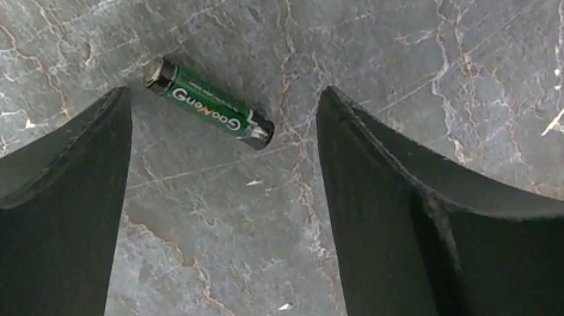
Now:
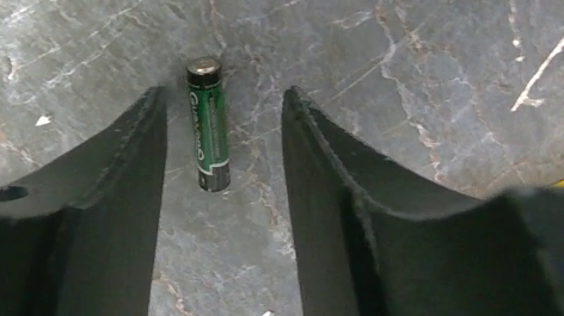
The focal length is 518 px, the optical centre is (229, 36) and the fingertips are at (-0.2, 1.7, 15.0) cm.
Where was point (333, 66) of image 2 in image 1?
[389, 79]
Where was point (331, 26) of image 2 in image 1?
[394, 42]
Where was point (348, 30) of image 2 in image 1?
[408, 46]
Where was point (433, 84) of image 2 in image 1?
[475, 103]
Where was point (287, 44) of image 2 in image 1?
[350, 55]
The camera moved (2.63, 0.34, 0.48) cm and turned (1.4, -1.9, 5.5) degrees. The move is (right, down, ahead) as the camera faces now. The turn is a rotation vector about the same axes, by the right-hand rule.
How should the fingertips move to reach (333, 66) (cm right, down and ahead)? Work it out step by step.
Match in image 1: (389, 79)
Lens distortion: small
With the camera's turn undone = (389, 79) rotated by (-1.4, 1.9, -5.5) degrees = (412, 76)
Shift in x = 412 - 333 = 79 px
Pixels from centre = 412 - 229 = 183 px
Depth = (focal length * move right - pixels from centre * move ahead) / shift = (518 * 2.63 - 183 * 0.48) / 79 = (1362.34 - 87.84) / 79 = 1274.5 / 79 = 16.1 cm
Right of the camera = (x - centre x) * depth / focal length = (333 - 229) * 16.1 / 518 = 3.2 cm
Down from the camera = (y - centre y) * depth / focal length = (66 - 36) * 16.1 / 518 = 0.9 cm
From the fingertips = (right, down, depth) - fingertips = (3.2, 0.9, 16.1) - (-0.2, 1.7, 15.0) = (3.4, -0.8, 1.1) cm
If I closed now, would that point be between the fingertips? maybe
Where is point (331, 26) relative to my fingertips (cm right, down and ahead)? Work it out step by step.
Match in image 1: (394, 42)
Lens distortion: small
With the camera's turn undone = (394, 42) rotated by (-1.4, 1.9, -5.5) degrees = (414, 38)
Shift in x = 414 - 331 = 83 px
Pixels from centre = 414 - 229 = 185 px
Depth = (focal length * move right - pixels from centre * move ahead) / shift = (518 * 2.63 - 185 * 0.48) / 83 = (1362.34 - 88.8) / 83 = 1273.54 / 83 = 15.3 cm
Right of the camera = (x - centre x) * depth / focal length = (331 - 229) * 15.3 / 518 = 3.0 cm
Down from the camera = (y - centre y) * depth / focal length = (26 - 36) * 15.3 / 518 = -0.3 cm
From the fingertips = (right, down, depth) - fingertips = (3.0, -0.3, 15.3) - (-0.2, 1.7, 15.0) = (3.2, -2.0, 0.3) cm
If I closed now, would that point be between the fingertips? no
